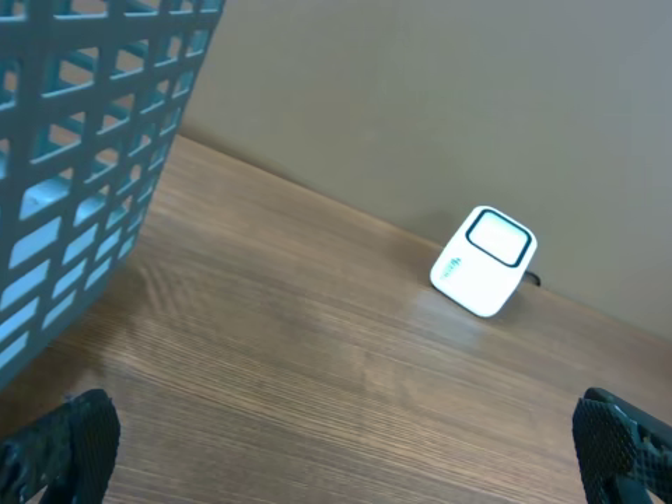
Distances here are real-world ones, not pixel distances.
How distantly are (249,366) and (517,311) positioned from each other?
388 millimetres

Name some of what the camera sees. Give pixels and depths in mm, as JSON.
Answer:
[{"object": "grey-blue plastic basket", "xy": [30, 184], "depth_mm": 150}]

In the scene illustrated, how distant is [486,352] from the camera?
0.471 meters

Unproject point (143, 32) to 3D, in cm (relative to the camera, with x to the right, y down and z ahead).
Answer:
(-7.2, -8.2, 17.1)

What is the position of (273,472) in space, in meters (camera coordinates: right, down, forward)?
(-0.037, 0.131, 0.270)

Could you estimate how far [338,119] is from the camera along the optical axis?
1.917 feet

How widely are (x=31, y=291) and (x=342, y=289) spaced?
0.299 meters

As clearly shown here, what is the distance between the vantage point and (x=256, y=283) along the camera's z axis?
412mm

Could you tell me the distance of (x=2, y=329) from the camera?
194mm

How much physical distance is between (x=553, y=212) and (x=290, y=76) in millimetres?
397

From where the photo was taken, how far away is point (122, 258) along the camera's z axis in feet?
1.017

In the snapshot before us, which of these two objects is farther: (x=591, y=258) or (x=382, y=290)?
(x=591, y=258)

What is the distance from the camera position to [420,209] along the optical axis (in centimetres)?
63.5

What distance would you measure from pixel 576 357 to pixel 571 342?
0.031 meters

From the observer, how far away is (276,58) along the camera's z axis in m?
0.554

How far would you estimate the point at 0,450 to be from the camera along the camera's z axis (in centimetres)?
6.9

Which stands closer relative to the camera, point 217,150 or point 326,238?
point 326,238

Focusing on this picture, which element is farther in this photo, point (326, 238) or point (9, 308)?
point (326, 238)
